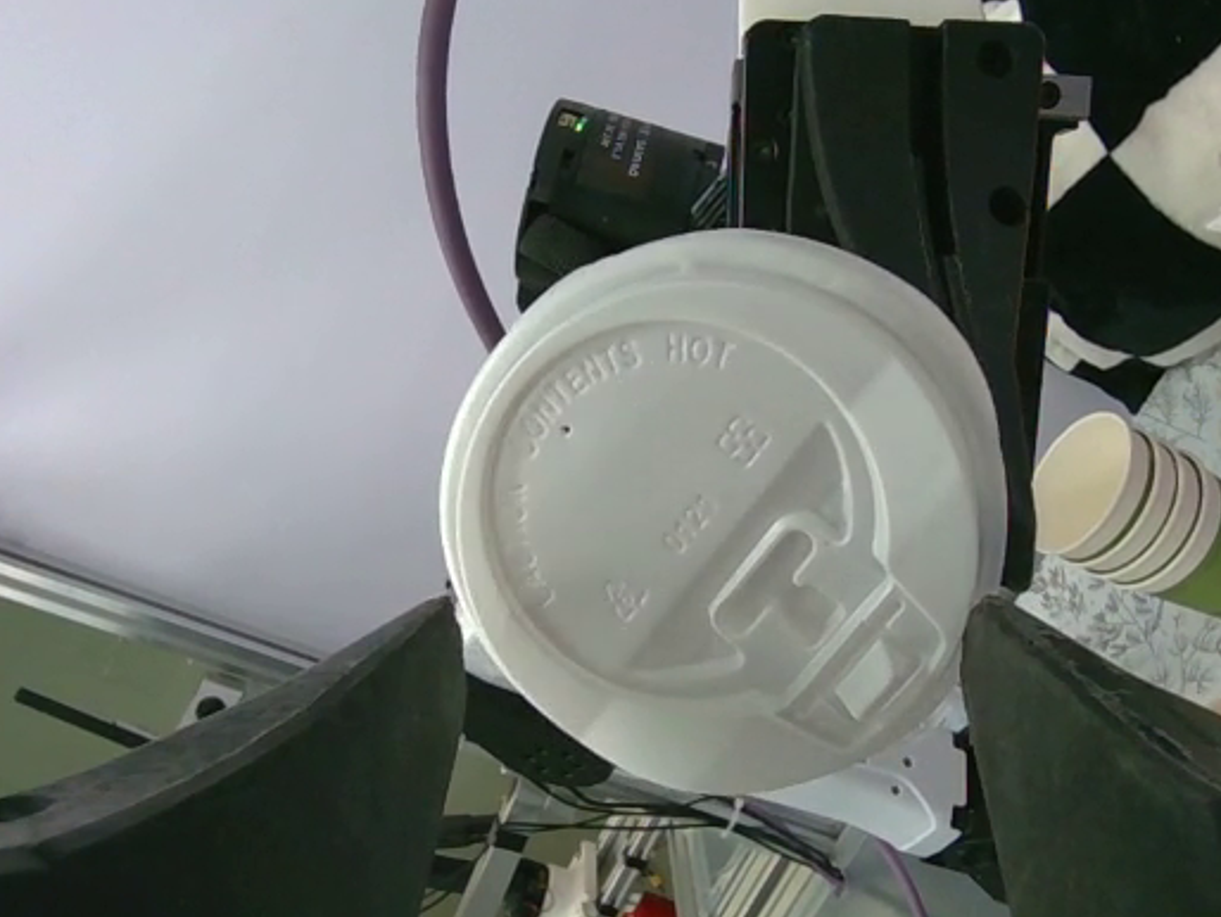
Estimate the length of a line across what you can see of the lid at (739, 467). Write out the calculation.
Actual span: about 8.1 cm
Opposite edges: (615, 763), (832, 249)
Span in pixels = sqrt((832 - 615)^2 + (763 - 249)^2) = 558 px
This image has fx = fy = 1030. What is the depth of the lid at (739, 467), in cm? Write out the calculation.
Distance from the camera = focal length * actual span / span in pixels = 1030 * 8.1 / 558 = 15.0 cm
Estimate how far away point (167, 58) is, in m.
0.71
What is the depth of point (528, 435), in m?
0.14
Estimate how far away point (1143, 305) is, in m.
0.70
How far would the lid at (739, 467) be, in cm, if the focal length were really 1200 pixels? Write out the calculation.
Distance from the camera = focal length * actual span / span in pixels = 1200 * 8.1 / 558 = 17.4 cm
